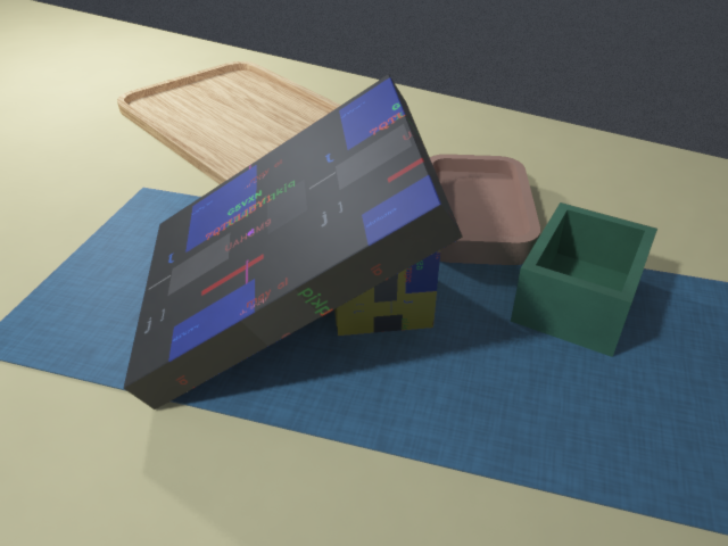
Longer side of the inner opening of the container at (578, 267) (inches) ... 3.0
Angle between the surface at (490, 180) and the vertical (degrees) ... 90
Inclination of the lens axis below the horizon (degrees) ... 39
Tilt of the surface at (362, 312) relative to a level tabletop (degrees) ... 90
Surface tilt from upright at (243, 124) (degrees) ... 90
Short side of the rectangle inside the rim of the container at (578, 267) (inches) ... 2.1
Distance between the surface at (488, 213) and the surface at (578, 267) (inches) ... 3.6
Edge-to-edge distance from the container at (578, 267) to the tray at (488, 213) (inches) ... 0.3
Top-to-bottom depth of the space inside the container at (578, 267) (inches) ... 1.6
